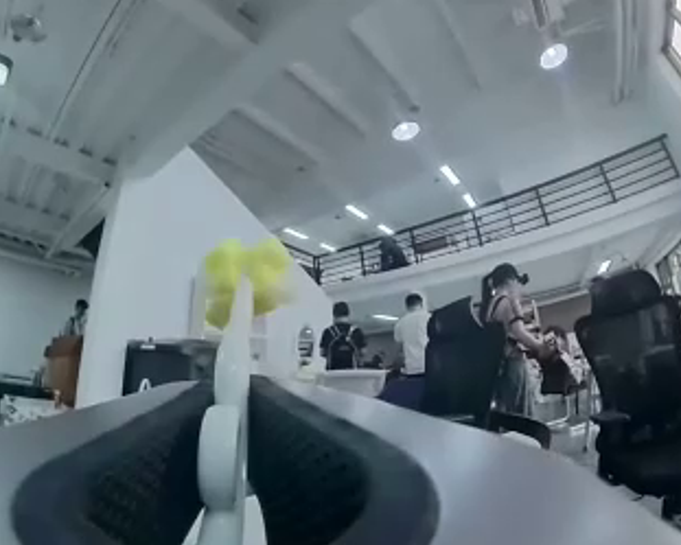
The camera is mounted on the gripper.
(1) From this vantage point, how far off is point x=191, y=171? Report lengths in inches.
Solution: around 146.8 inches
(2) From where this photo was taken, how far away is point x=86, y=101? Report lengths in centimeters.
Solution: around 164.8 centimeters
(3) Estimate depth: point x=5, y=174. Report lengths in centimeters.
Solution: around 216.6 centimeters
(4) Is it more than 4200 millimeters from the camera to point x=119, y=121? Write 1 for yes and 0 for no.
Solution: 0
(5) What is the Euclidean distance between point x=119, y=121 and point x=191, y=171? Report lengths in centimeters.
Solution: around 183.7 centimeters
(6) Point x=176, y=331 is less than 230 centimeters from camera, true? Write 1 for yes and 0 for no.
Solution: 0
